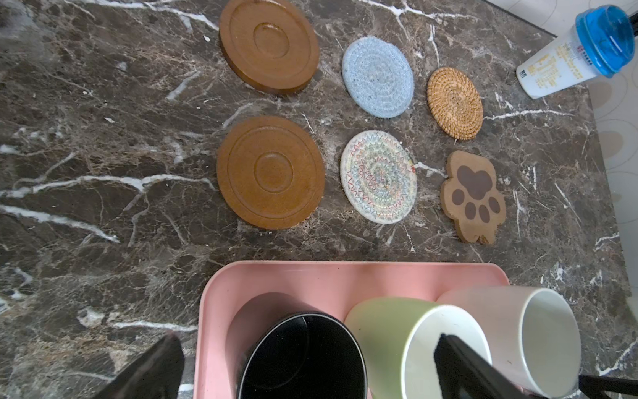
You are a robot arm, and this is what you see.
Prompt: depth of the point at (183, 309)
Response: 21.1 cm.

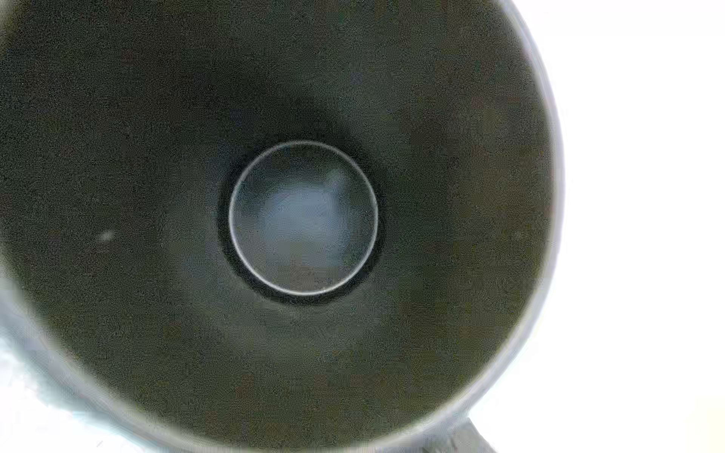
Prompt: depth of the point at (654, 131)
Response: 20.4 cm.

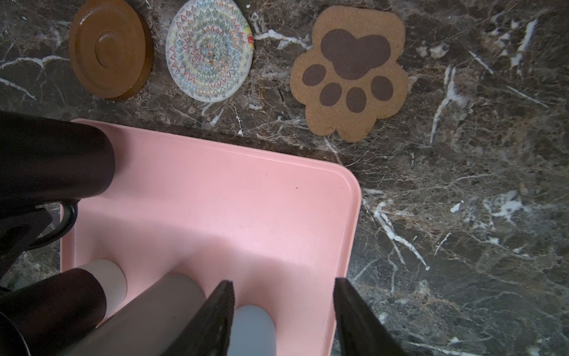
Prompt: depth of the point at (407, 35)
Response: 19.8 cm.

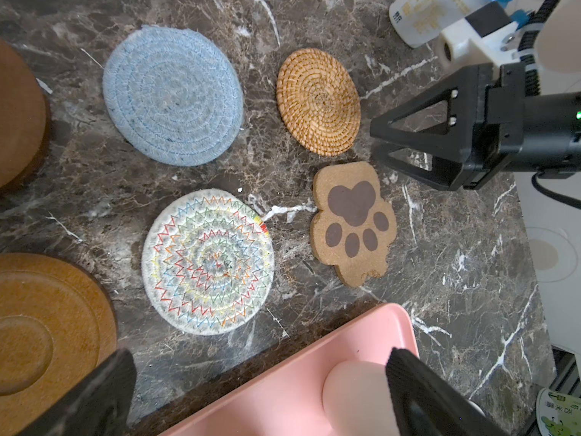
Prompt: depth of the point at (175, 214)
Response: 18.5 cm.

